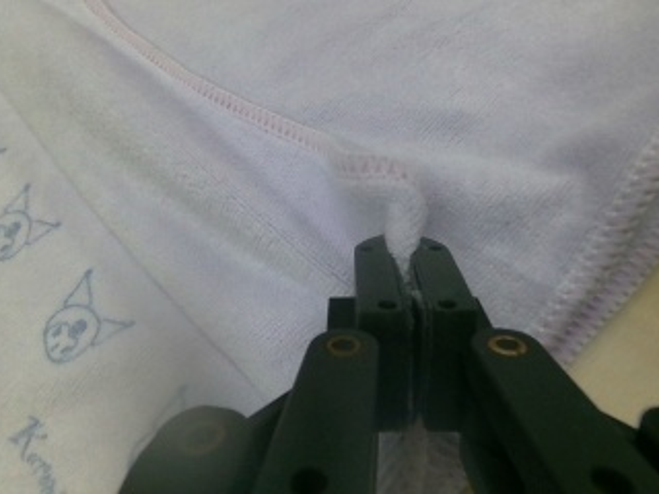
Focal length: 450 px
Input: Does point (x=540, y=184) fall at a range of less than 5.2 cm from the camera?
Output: no
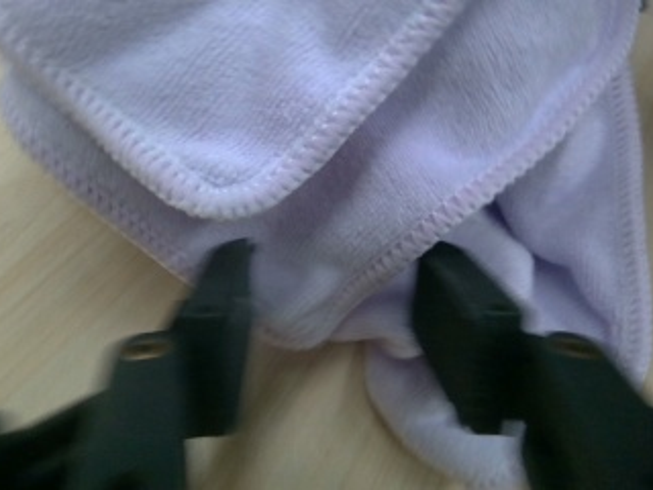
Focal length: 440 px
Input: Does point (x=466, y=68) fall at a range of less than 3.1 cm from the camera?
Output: no
